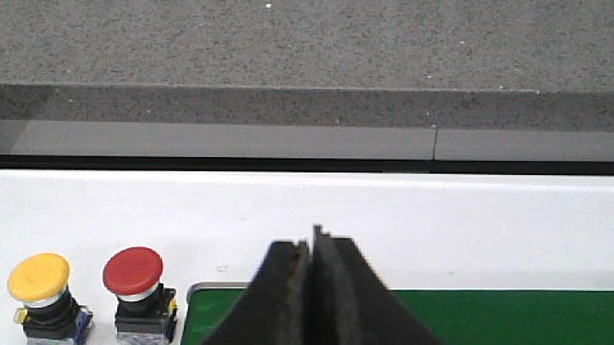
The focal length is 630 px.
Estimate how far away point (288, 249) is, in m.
0.116
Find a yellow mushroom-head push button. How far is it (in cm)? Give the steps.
Location: (55, 323)
Endpoints: (21, 322), (72, 298)
Apparent span = √((72 - 21)² + (322 - 298)²) = 56 px
Real span ≈ 3.8 cm
Distance = focal length × real span / apparent span = 630 × 3.8 / 56 = 42.8 cm
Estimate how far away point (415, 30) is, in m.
0.609
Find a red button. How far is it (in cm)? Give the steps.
Location: (133, 269)
Endpoints: (103, 271), (161, 271)
Apparent span = 161 - 103 = 58 px
Real span ≈ 3.8 cm
Distance = focal length × real span / apparent span = 630 × 3.8 / 58 = 41.3 cm
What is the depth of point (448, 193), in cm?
57.0
